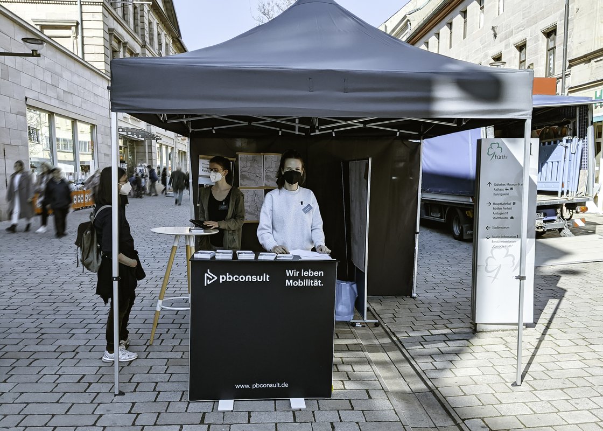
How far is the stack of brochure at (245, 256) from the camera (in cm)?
334.6
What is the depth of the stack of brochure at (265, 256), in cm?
332.2
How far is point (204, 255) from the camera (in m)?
3.285
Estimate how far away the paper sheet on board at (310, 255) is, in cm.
349.2
